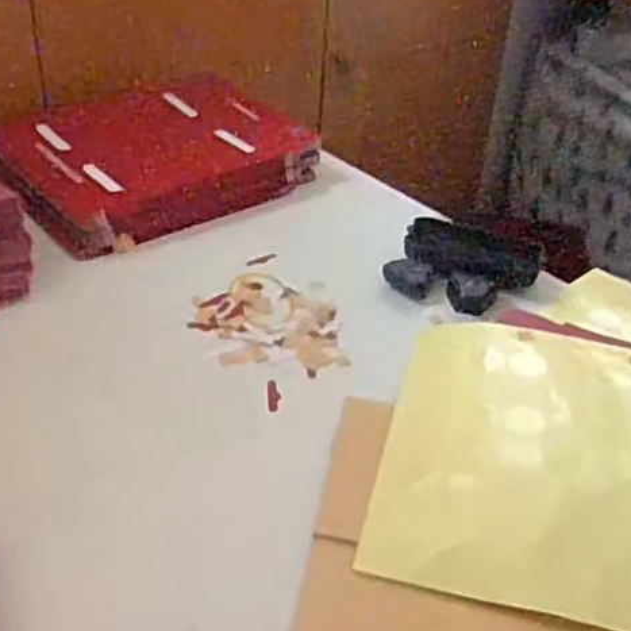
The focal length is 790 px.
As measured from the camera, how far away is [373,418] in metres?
0.506

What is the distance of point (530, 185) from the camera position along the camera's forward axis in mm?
1493

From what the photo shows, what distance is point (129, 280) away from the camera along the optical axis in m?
0.615

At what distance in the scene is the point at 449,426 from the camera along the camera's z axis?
507 mm

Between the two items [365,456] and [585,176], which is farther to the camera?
[585,176]

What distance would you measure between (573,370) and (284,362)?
20.0 cm

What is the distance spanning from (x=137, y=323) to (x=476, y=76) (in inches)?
42.77

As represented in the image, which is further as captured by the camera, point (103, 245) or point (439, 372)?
point (103, 245)

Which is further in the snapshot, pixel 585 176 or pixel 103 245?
pixel 585 176

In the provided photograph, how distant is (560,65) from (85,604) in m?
1.244

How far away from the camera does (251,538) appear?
1.424 ft

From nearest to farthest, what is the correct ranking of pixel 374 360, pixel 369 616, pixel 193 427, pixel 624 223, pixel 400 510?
1. pixel 369 616
2. pixel 400 510
3. pixel 193 427
4. pixel 374 360
5. pixel 624 223

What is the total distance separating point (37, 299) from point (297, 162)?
0.282m

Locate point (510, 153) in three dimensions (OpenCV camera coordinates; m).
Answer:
(0.372, -0.310, 1.493)

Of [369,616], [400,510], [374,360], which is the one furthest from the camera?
[374,360]

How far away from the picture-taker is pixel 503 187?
5.009 feet

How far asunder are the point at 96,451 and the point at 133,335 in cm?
11.0

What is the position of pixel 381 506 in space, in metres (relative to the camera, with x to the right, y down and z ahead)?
(0.038, 0.108, 0.450)

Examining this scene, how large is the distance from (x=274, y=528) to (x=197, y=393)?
12.1 centimetres

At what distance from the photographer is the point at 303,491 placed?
0.461 m

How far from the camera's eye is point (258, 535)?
436 millimetres

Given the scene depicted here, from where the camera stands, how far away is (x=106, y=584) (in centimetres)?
40.0

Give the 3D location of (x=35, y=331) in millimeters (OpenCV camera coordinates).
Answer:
(-198, 11, 561)
